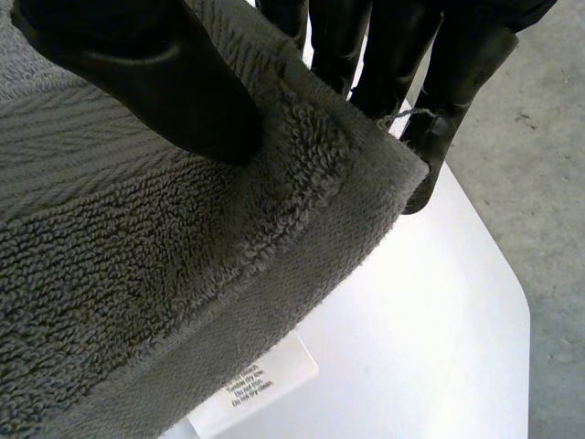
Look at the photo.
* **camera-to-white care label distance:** 6.4 inches
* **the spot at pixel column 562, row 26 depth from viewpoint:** 15.7 inches
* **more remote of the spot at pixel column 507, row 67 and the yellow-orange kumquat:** not in this picture
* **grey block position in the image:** can't see any grey block
